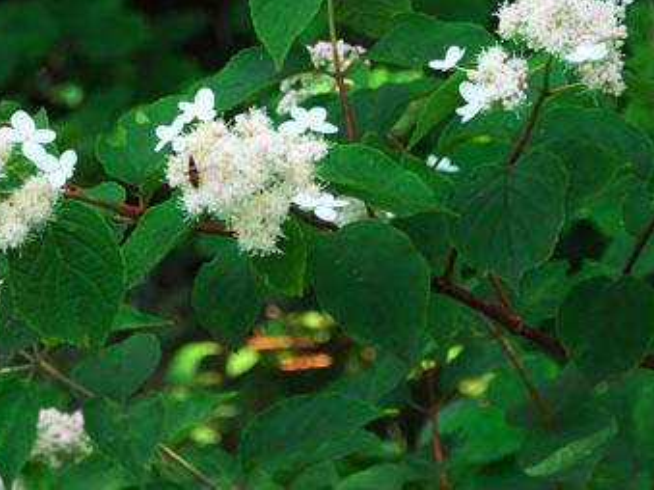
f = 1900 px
(1) Could you check if the dense flower head at (x=245, y=176) is closer to the camera than 150 centimeters? Write 1 for yes and 0 for no.
Solution: 1
(2) Tell me if the spot at pixel (x=47, y=309) is beyond 200 centimeters from the camera. Write 1 for yes and 0 for no.
Solution: 0
(3) distance from the spot at pixel (x=519, y=176) to the dense flower head at (x=245, y=176)? Use centimetres.
Solution: The dense flower head at (x=245, y=176) lies at a distance from the spot at pixel (x=519, y=176) of about 14.9 centimeters.
